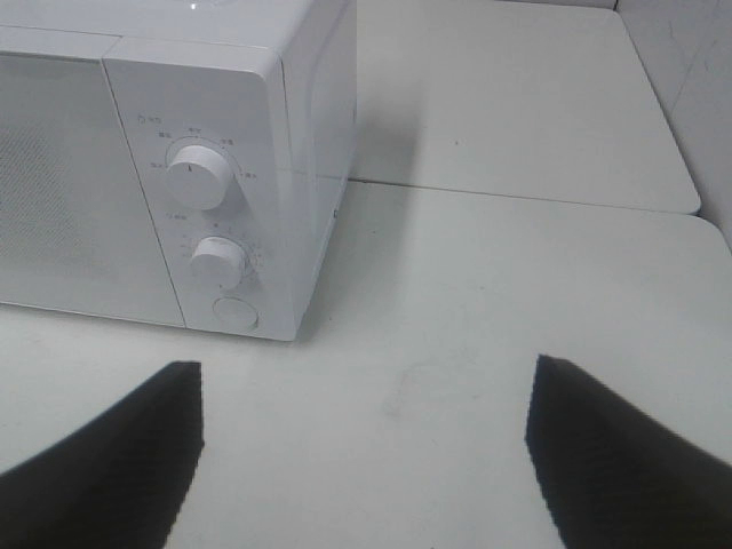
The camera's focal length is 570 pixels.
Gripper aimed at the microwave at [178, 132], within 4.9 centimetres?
No.
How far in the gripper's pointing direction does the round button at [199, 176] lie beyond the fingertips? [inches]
9.0 inches.
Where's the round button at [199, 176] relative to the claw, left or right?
Left.
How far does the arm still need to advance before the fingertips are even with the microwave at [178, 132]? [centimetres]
24.0 centimetres.
